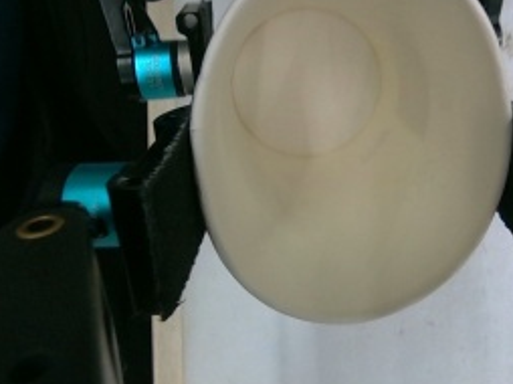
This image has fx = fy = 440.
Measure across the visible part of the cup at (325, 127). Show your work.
Real size: about 6.7 cm
Endpoints: (192, 127), (509, 127)
Size in the image = 509 - 192 = 317 px
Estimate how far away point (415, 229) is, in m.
0.11
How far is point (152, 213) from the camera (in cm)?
7.2
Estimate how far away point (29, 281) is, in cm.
5.7
